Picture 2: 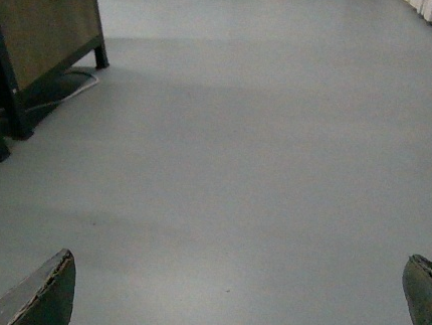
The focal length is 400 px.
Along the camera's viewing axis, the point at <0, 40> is 110.3 centimeters out.
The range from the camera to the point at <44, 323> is 7.9 centimeters.
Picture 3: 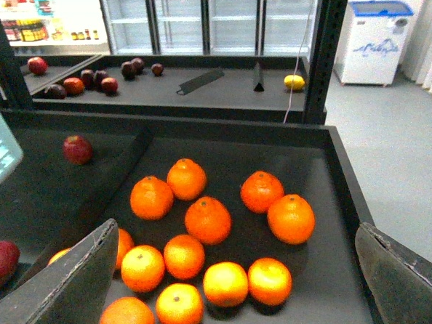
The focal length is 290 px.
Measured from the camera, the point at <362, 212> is 59.7 centimeters away.
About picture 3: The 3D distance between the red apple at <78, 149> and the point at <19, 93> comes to 50.4 centimeters.
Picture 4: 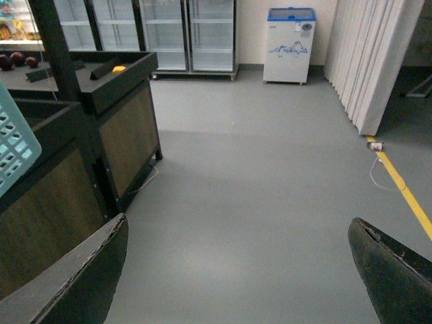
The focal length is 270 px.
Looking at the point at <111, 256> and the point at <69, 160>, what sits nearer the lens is the point at <111, 256>.
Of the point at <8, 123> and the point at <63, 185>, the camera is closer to the point at <8, 123>.
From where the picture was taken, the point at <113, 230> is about 8.6 centimeters away.
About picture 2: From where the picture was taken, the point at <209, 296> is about 73.9 centimeters away.
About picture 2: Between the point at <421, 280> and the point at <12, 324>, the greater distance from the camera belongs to the point at <421, 280>.
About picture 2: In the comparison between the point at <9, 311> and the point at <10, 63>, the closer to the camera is the point at <9, 311>.
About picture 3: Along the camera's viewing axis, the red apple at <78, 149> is 87.1 centimeters out.
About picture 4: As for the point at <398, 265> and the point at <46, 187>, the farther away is the point at <46, 187>.
